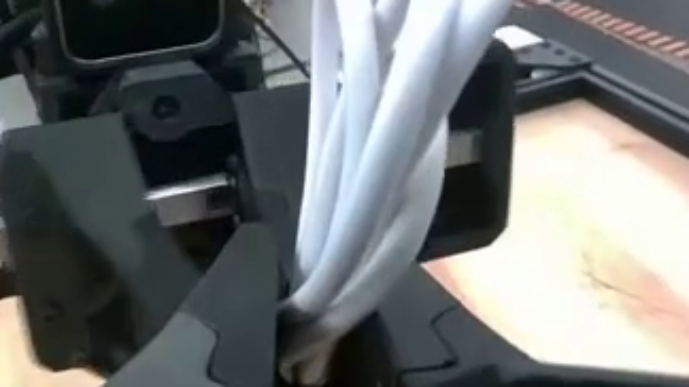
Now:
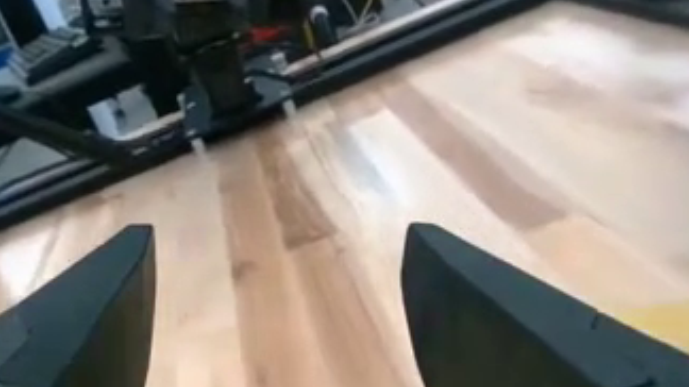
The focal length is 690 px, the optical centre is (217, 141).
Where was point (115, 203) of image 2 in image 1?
out of view
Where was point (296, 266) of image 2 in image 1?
out of view
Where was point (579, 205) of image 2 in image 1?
out of view
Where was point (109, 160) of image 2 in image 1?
out of view
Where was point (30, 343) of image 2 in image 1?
on the gripper
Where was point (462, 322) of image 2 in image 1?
on the gripper
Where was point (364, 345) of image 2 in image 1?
out of view
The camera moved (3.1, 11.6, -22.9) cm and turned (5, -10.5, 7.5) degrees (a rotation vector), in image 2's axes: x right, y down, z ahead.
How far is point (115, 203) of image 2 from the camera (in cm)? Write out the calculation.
Same point in image 1: out of view, so can't triangulate
Depth by eye ≈ 72.6 cm
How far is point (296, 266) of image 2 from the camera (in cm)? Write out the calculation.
Same point in image 1: out of view, so can't triangulate
Depth by eye ≈ 46.7 cm
